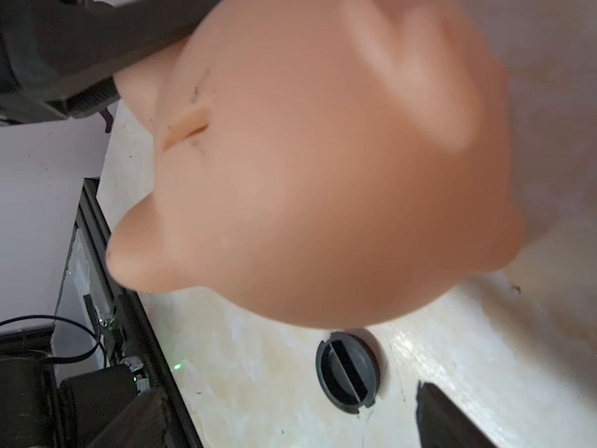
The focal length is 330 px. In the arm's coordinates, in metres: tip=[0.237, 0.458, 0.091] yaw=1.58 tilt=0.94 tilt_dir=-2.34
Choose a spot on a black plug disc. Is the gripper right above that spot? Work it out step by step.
Black plug disc: pixel (348, 374)
Spot straight below the gripper: (410, 357)
Gap right in the picture ≈ -0.029 m
Gap up in the picture ≈ -0.012 m
Picture right, in the arm's axes = (cos(yaw), sin(yaw)) = (cos(1.58), sin(1.58)) = (-0.009, 1.000)
Picture up, in the arm's axes = (-sin(yaw), cos(yaw)) = (-1.000, -0.009)
Move = gap right * picture right + gap up * picture up = -0.029 * (-0.009, 1.000) + (-0.012) * (-1.000, -0.009) = (0.012, -0.029) m
Target = tip + move = (0.237, 0.458) + (0.012, -0.029) = (0.249, 0.429) m
Distance to move = sqrt(0.012^2 + (-0.029)^2) = 0.031 m
Lined up (within 0.02 m)? 0.031 >= 0.02, so no
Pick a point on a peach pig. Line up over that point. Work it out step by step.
Peach pig: pixel (314, 136)
Spot straight below the gripper: (410, 357)
Gap right in the picture ≈ 0.032 m (measured in the arm's xy plane; from this camera angle, the point appears left of the landing spot)
Gap up in the picture ≈ 0.060 m
Picture right, in the arm's axes = (cos(yaw), sin(yaw)) = (cos(1.58), sin(1.58)) = (-0.009, 1.000)
Picture up, in the arm's axes = (-sin(yaw), cos(yaw)) = (-1.000, -0.009)
Move = gap right * picture right + gap up * picture up = 0.032 * (-0.009, 1.000) + 0.060 * (-1.000, -0.009) = (-0.060, 0.031) m
Target = tip + move = (0.237, 0.458) + (-0.060, 0.031) = (0.177, 0.489) m
Distance to move = sqrt((-0.060)^2 + 0.031^2) = 0.068 m
Lined up already (within 0.02 m)? 0.068 >= 0.02, so no
